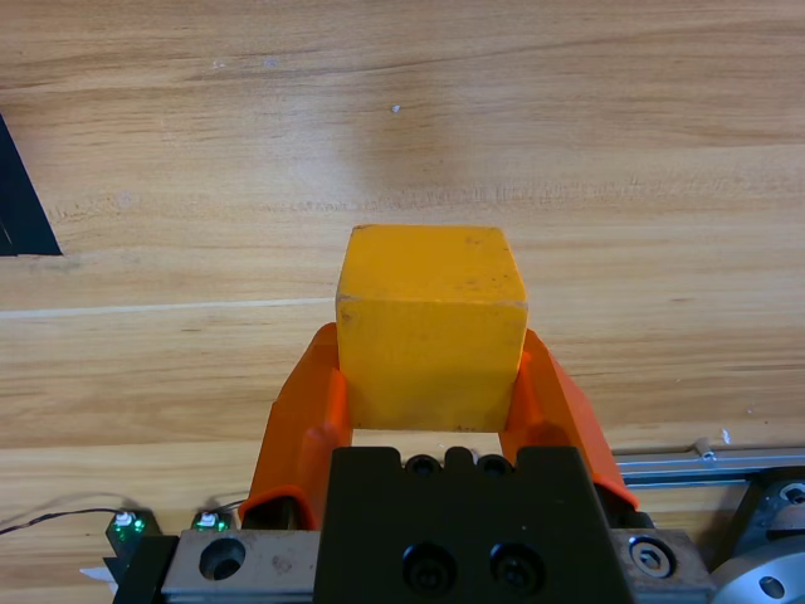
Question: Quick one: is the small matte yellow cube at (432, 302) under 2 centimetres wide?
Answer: No

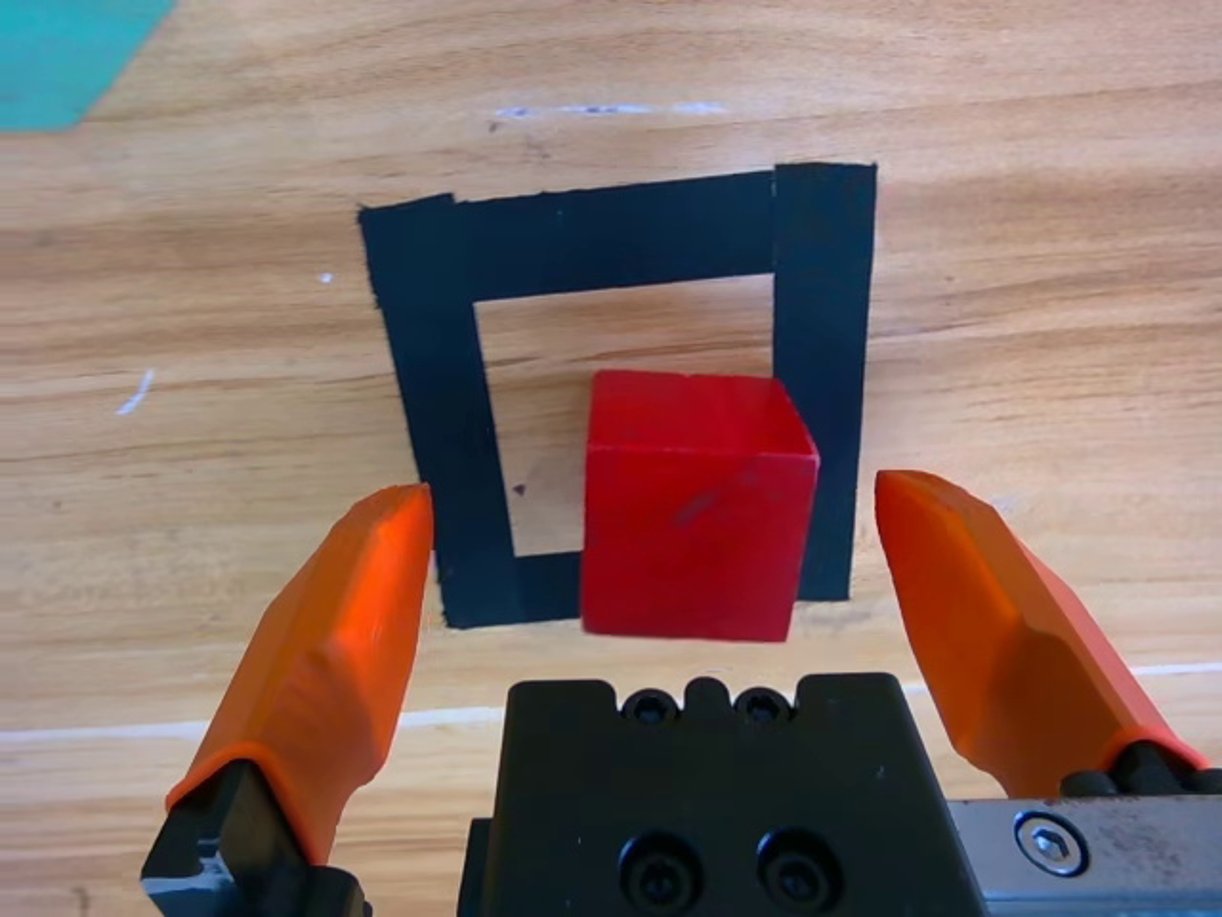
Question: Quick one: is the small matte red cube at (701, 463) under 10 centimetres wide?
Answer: Yes

